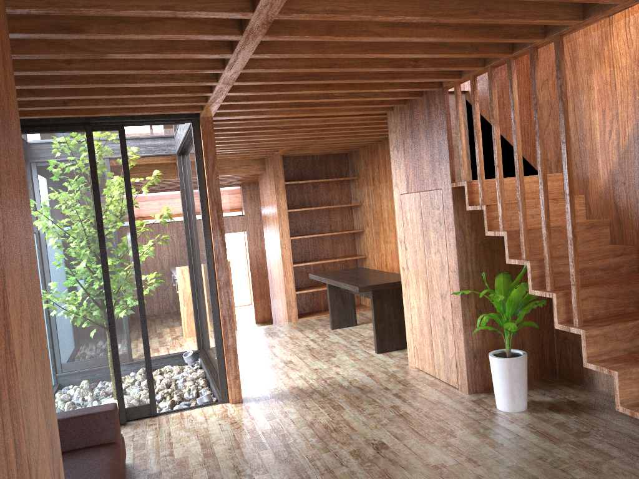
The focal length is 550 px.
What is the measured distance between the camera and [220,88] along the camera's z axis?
3.43 metres

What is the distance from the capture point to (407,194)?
15.6 feet

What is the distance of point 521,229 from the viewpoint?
3421mm

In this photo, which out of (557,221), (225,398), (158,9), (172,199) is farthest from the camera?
(172,199)

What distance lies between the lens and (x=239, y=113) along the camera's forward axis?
4417 mm

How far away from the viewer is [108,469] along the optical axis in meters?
2.72

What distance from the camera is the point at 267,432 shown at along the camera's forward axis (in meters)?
3.80

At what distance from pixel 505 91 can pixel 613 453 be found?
2.92m

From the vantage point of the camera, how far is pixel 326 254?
817 centimetres

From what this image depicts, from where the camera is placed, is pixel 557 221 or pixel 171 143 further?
pixel 171 143

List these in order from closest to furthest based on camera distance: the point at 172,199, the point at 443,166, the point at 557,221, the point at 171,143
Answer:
1. the point at 557,221
2. the point at 443,166
3. the point at 171,143
4. the point at 172,199

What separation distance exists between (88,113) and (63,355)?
177 cm

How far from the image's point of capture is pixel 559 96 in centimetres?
301

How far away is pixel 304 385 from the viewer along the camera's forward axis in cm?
475

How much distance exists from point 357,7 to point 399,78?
1.34 meters

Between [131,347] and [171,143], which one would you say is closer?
[131,347]

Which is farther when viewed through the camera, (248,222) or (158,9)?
(248,222)

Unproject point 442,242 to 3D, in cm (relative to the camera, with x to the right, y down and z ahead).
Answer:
(88, 0, 429)

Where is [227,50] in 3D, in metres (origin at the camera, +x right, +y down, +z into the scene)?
(-0.50, -0.96, 2.75)

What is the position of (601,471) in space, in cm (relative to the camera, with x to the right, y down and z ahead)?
(141, 118, 286)

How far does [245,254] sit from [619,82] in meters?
9.42

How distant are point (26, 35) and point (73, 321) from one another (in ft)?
8.01

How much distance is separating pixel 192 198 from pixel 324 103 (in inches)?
81.5
